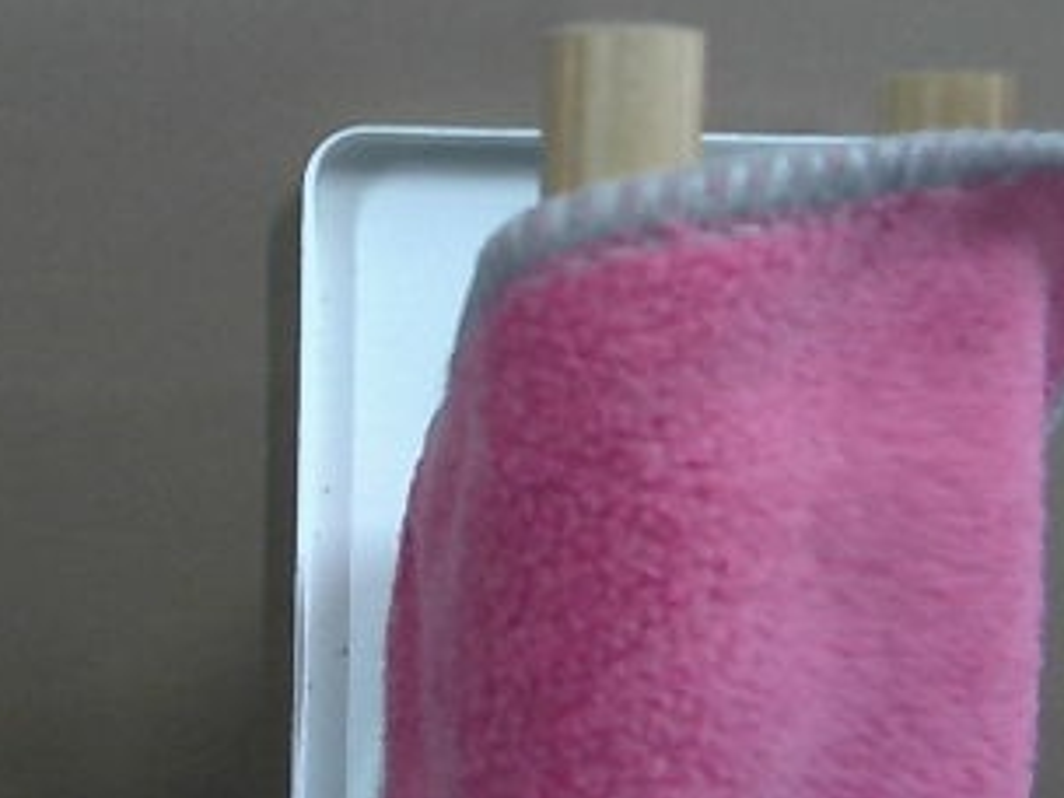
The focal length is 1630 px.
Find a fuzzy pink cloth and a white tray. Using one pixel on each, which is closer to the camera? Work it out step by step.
Fuzzy pink cloth: at (715, 628), depth ≈ 14.9 cm
White tray: at (404, 201), depth ≈ 28.4 cm
Comparison: 14.9 < 28.4
Closer: fuzzy pink cloth
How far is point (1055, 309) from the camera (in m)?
0.169
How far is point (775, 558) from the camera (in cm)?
15.3
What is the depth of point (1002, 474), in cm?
16.3
